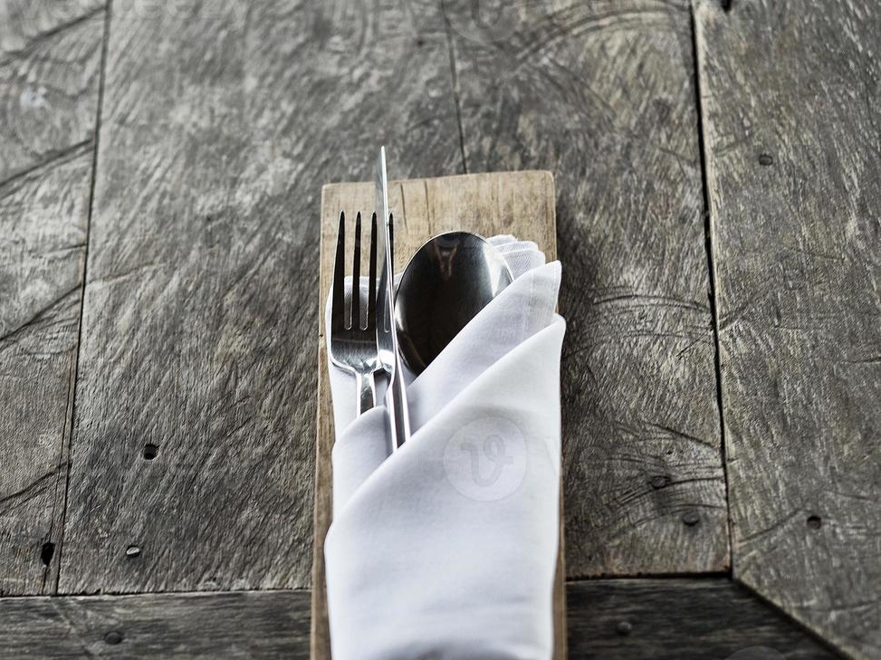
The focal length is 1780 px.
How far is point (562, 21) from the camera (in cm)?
91.9
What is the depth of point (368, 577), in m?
0.676
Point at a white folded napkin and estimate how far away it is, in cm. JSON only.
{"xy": [452, 506], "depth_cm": 67.6}
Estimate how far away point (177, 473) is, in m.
0.787
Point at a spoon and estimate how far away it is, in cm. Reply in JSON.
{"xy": [445, 292], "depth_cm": 75.6}
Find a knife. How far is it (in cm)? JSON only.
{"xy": [384, 318], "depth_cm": 75.4}
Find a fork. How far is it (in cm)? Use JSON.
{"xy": [353, 316], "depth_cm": 76.0}
